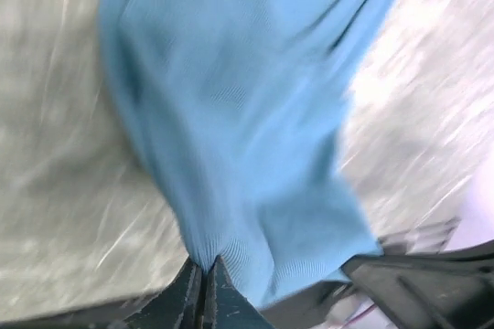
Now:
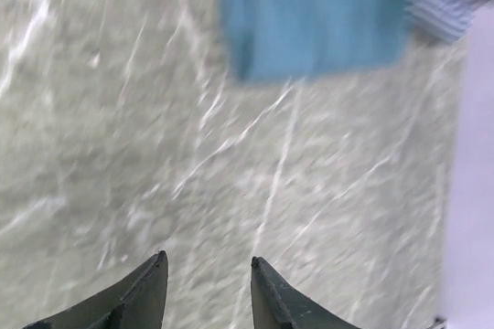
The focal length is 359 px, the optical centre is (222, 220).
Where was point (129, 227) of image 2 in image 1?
out of view
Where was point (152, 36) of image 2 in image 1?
out of view
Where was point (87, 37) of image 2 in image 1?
out of view
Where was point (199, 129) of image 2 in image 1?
out of view
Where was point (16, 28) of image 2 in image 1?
out of view
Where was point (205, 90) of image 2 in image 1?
out of view
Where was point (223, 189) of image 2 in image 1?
out of view
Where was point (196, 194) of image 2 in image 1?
out of view
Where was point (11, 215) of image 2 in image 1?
out of view
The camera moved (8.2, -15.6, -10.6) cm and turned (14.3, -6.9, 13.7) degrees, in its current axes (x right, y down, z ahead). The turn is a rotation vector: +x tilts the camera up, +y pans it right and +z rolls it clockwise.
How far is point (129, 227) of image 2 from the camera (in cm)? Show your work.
Same point in image 1: out of view, so can't triangulate
Estimated depth: about 30.5 cm
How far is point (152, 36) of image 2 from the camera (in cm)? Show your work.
Same point in image 1: out of view, so can't triangulate
Estimated depth: about 29.0 cm
